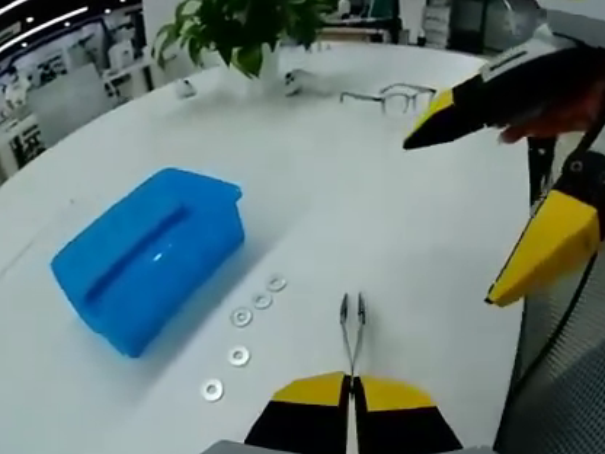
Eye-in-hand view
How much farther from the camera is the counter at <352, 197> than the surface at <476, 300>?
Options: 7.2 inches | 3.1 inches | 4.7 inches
4.7 inches

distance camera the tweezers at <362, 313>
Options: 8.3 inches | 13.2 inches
8.3 inches

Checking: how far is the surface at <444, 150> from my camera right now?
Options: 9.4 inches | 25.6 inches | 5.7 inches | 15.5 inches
15.5 inches

